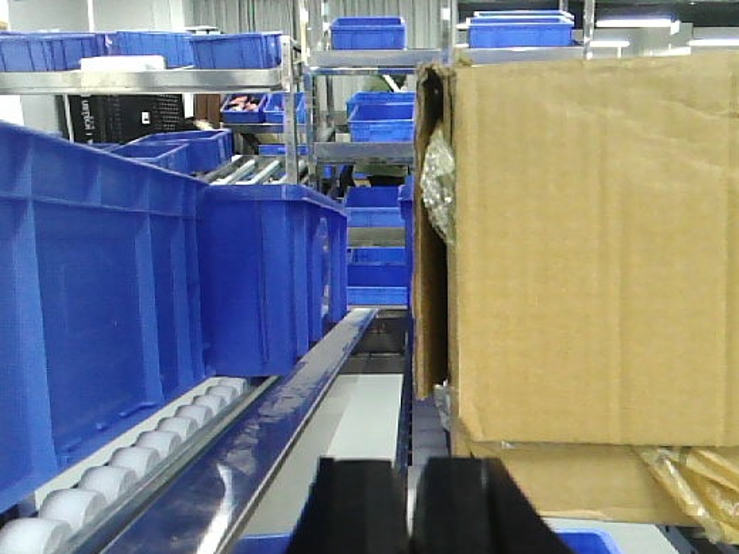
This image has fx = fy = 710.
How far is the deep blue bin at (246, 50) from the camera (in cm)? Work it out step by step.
Actual size ≈ 31.0 cm
Edges: (194, 52), (280, 49)
Size in the image = sqrt((280 - 194)^2 + (52 - 49)^2) = 86 px
Depth = focal length * actual size / size in the image = 710 * 31.0 / 86 = 255.9 cm
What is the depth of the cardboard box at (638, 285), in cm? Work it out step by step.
Actual size ≈ 19.4 cm
Edges: (638, 58), (638, 519)
Size in the image = 519 - 58 = 461 px
Depth = focal length * actual size / size in the image = 710 * 19.4 / 461 = 29.9 cm
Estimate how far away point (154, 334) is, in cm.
46.8
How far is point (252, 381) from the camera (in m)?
0.659
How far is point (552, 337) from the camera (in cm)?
29.8
